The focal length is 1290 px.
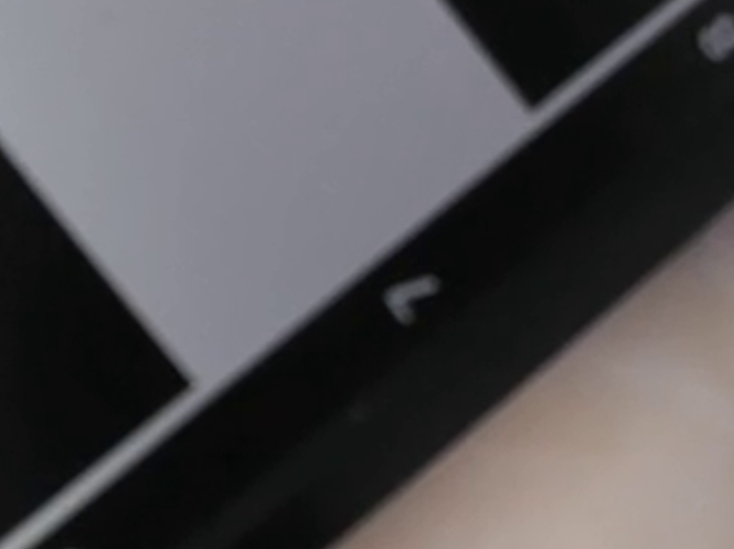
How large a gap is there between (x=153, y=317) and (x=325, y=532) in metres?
0.020

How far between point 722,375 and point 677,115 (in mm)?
28

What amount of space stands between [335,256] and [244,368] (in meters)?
0.010

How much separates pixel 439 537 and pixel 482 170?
0.110 ft

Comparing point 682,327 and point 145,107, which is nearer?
point 145,107

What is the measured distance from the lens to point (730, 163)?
9.8cm

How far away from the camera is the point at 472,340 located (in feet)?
0.308

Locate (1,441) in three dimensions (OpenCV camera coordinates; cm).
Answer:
(-2.5, 1.2, 8.7)

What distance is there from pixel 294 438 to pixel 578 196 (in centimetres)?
2.8

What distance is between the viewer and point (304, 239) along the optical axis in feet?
0.302

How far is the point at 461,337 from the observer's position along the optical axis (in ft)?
0.307

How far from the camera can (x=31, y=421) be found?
0.287 ft

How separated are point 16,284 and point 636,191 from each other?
1.82 inches

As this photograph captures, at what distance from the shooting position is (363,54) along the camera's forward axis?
0.307ft

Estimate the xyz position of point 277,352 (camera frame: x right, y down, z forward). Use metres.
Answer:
(-0.006, 0.006, 0.091)

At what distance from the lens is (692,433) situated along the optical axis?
0.374 feet

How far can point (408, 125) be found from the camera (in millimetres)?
94

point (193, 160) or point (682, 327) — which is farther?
point (682, 327)

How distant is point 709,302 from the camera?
11.5 cm

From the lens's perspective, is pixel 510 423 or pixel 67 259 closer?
pixel 67 259

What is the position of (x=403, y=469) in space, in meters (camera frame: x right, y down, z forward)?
(0.003, 0.014, 0.092)
